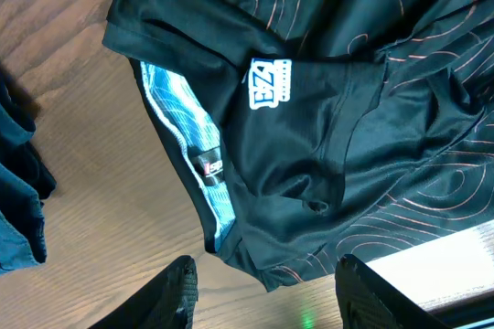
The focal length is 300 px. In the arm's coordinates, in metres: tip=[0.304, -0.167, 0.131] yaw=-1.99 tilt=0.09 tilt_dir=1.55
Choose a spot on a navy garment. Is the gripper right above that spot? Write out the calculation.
Navy garment: at (13, 181)
Where the gripper would land: (281, 133)
Error right in the image ~ -0.198 m
Error up in the image ~ -0.041 m
Image right, in the arm's axes = (cos(yaw), sin(yaw)) = (cos(-1.99), sin(-1.99)) = (-0.407, -0.913)
Image up, in the arm's axes = (-sin(yaw), cos(yaw)) = (0.913, -0.407)
Move = error right * image right + error up * image up = -0.198 * (-0.407, -0.913) + (-0.041) * (0.913, -0.407) = (0.043, 0.197) m
New position = tip + move = (0.304, -0.167) + (0.043, 0.197) = (0.347, 0.030) m
Distance to move = sqrt(0.043**2 + 0.197**2) = 0.202 m
Lined up (within 0.02 m)? 0.202 >= 0.02, so no
